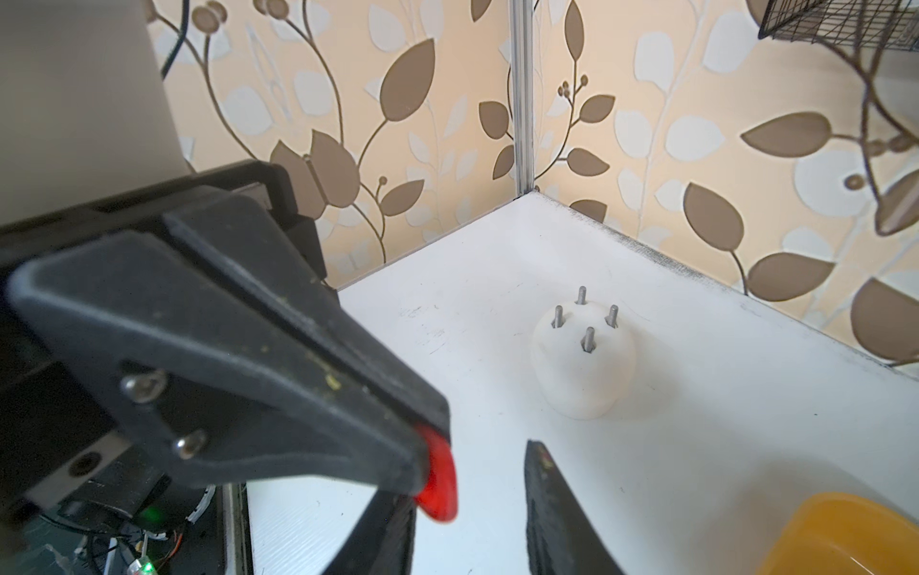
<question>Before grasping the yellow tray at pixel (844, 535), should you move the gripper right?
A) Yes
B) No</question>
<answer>A</answer>
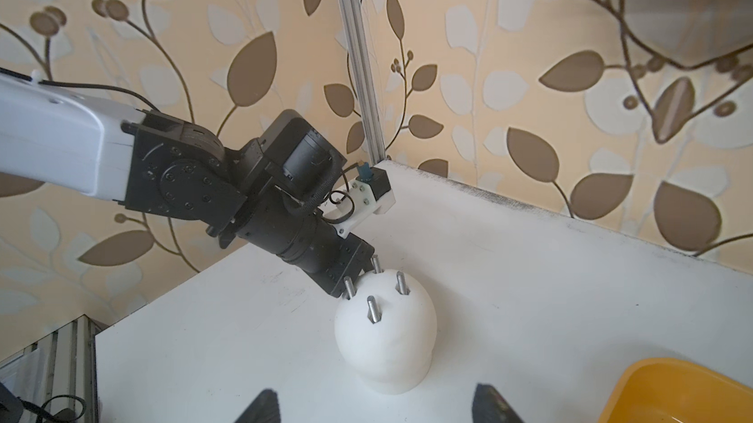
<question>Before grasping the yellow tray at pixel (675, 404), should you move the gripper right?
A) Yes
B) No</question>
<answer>A</answer>
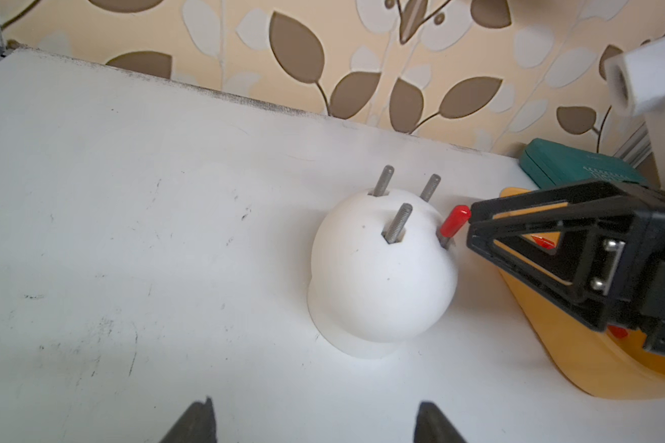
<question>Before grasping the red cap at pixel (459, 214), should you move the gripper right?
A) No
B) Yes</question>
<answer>B</answer>
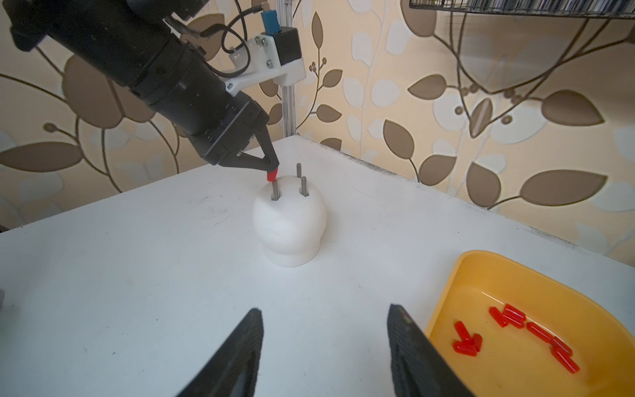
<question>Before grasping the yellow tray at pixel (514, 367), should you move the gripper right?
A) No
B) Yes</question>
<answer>B</answer>
